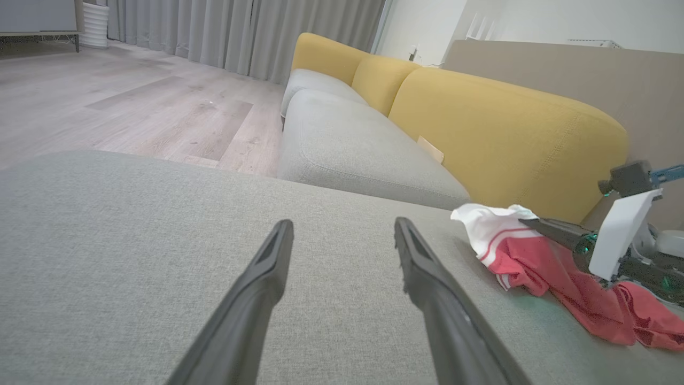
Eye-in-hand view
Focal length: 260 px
Q1. How far does the camera sit from the garment @ column 513, row 241 in millimeters? Reply in plain English.
A1. Maybe 342 mm.

Q2. How much larger is the depth of the spot at column 74, row 37 than that of the yellow backrest @ column 502, row 128 in millimeters? Reply in plain English.
A2. About 1303 mm.

Q3. Any idea how far the spot at column 173, row 73 is from the yellow backrest @ column 502, row 128 in millimeters? Reply in plain English.
A3. Around 2729 mm, point to point.

